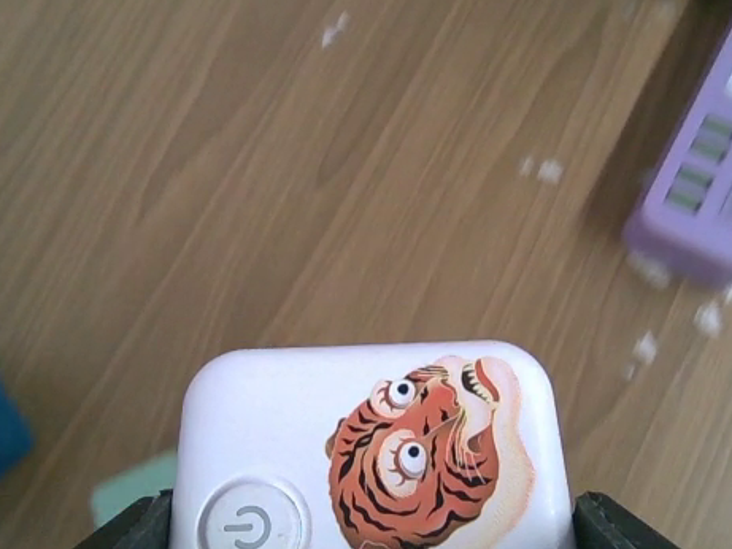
Which object, the surface at (x=543, y=541) or the surface at (x=472, y=8), has more distance to the camera? surface at (x=472, y=8)
I wonder if the surface at (x=346, y=459) is further away from the camera than the surface at (x=578, y=302). Return a boolean. false
The surface at (x=654, y=261) and the surface at (x=520, y=508): which is further from the camera? surface at (x=654, y=261)
What's the z-distance of the surface at (x=562, y=42) from the camera (metres)? Leave out the unit. 0.285
